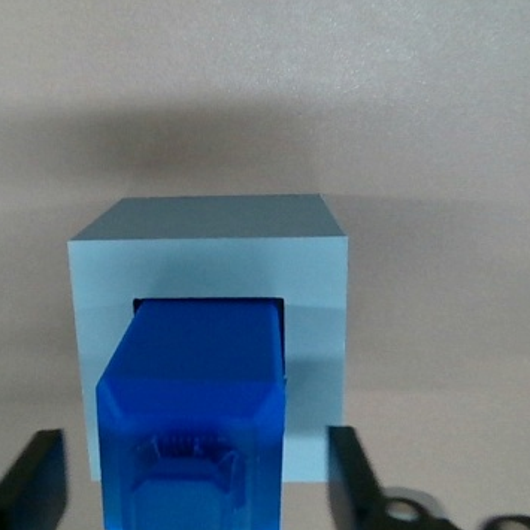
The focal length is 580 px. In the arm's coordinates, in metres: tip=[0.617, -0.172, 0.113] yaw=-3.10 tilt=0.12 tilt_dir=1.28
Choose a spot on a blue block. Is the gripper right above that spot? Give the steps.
Blue block: at (191, 393)
Spot straight below the gripper: (200, 434)
Error right in the image ≈ 0.000 m
Error up in the image ≈ 0.019 m
Image right, in the arm's axes = (cos(yaw), sin(yaw)) = (cos(-3.10), sin(-3.10)) = (-0.999, -0.042)
Image up, in the arm's axes = (-sin(yaw), cos(yaw)) = (0.042, -0.999)
Move = error right × image right + error up × image up = 0.000 × (-0.999, -0.042) + 0.019 × (0.042, -0.999) = (0.001, -0.019) m
Goal = tip + move = (0.617, -0.172) + (0.001, -0.019) = (0.618, -0.191) m
Distance to move = √(0.001² + (-0.019)²) = 0.019 m
Lined up (within 0.02 m)? 0.019 < 0.02, so yes
